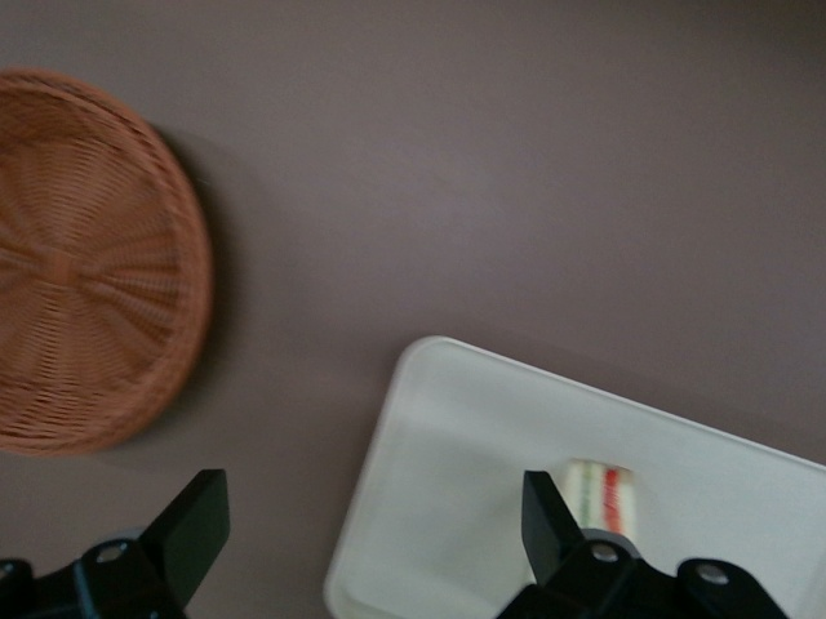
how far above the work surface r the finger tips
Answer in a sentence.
The drop is 0.24 m.
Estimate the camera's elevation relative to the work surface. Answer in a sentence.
The camera is at 0.40 m.
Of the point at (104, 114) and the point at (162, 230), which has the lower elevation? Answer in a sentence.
It's the point at (162, 230).
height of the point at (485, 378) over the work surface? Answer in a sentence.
It's 0.00 m up.
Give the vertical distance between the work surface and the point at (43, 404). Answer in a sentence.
Its height is 0.02 m.
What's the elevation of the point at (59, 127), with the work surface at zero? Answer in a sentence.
It's 0.02 m up.
